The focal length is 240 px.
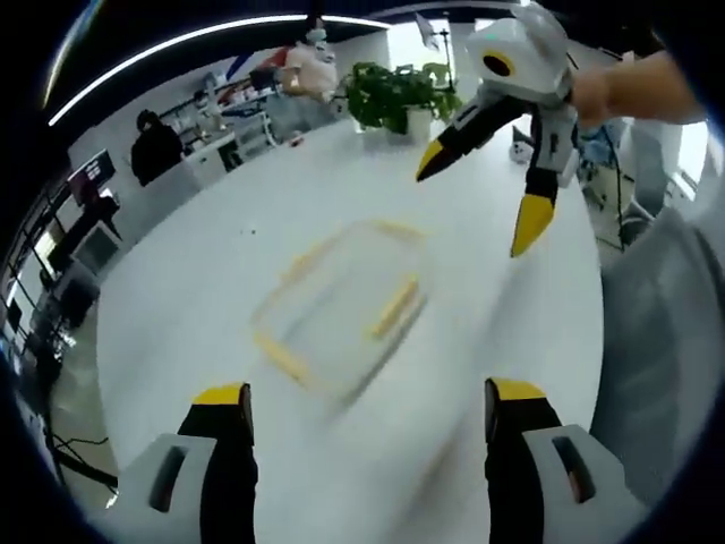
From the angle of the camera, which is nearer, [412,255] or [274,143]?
[412,255]

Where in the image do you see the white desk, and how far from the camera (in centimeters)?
(205, 294), 32.7 centimeters

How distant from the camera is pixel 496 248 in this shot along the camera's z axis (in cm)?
30.9

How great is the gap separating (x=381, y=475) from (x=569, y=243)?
417mm

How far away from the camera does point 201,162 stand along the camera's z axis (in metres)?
2.020

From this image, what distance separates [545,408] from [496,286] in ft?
0.731

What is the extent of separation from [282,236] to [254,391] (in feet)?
0.881

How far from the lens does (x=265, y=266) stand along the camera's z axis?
350 millimetres

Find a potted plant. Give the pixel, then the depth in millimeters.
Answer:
(395,95), 538 millimeters

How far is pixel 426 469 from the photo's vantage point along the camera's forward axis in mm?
146

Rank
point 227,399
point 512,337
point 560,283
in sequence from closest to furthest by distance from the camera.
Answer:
point 227,399 < point 512,337 < point 560,283

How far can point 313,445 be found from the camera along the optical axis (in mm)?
171

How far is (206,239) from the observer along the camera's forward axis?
1.478 feet

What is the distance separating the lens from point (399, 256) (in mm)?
324

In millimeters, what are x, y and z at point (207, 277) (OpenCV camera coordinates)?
(-284, 8, 356)

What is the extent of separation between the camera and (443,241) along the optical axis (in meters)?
0.334

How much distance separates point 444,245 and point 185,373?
1.323 feet

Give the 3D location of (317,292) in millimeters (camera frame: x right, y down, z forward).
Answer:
(-64, 25, 298)

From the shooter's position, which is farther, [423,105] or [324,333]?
[423,105]
